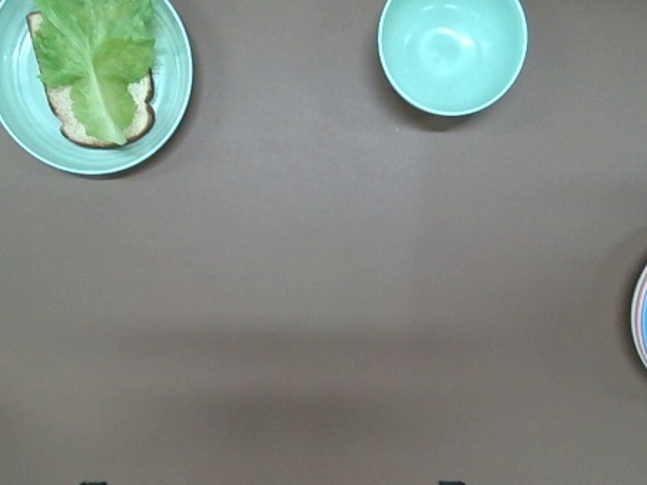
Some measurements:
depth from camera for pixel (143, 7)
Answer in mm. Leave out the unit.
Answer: 537
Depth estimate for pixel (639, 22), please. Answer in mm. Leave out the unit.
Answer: 568
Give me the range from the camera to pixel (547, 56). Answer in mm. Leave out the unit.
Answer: 568
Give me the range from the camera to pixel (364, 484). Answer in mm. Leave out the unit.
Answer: 580
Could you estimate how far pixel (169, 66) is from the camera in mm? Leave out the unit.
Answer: 554
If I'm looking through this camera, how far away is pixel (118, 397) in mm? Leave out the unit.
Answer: 571
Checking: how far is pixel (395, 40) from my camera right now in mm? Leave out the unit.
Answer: 550
